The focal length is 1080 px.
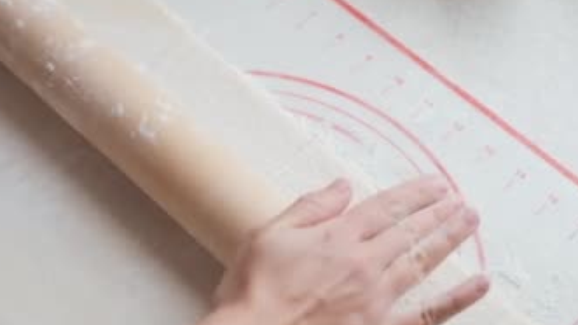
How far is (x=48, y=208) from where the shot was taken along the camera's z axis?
0.89 metres

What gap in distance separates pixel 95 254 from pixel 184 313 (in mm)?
90

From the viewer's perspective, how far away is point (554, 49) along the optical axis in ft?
3.19

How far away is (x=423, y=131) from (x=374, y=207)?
0.15 meters

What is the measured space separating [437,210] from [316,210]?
3.6 inches

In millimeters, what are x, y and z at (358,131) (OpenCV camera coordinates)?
(60, -26, 926)

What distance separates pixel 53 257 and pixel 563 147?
0.43 m

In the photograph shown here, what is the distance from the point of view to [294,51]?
97 cm

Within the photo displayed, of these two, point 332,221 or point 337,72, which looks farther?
point 337,72

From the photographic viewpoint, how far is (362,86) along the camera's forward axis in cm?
95

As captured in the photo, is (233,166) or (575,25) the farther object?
(575,25)

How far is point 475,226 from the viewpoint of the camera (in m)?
0.80

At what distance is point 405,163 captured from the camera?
91cm

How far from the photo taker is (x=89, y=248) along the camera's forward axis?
0.87m

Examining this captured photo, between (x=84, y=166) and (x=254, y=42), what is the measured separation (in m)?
0.19

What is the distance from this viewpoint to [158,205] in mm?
886

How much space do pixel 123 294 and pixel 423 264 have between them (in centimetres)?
24

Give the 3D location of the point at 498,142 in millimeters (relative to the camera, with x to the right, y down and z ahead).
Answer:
(178, -17, 921)

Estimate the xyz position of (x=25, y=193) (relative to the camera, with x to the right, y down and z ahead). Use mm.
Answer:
(-218, 25, 894)

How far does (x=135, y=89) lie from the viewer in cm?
86

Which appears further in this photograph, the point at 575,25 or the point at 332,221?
the point at 575,25
